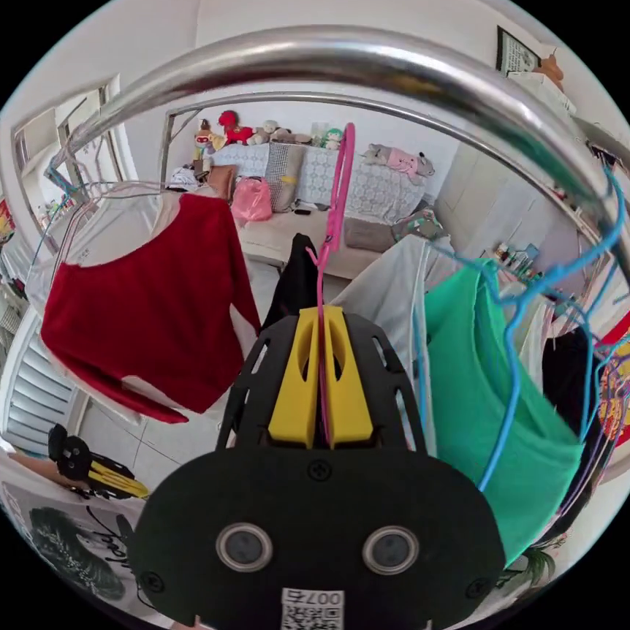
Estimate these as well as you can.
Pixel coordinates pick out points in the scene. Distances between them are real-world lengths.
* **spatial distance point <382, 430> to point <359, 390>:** 1.7 cm.
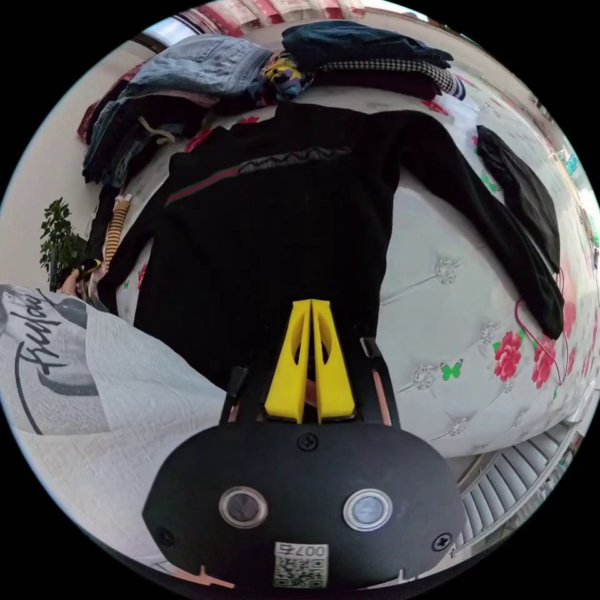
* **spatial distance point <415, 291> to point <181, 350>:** 47.7 cm.
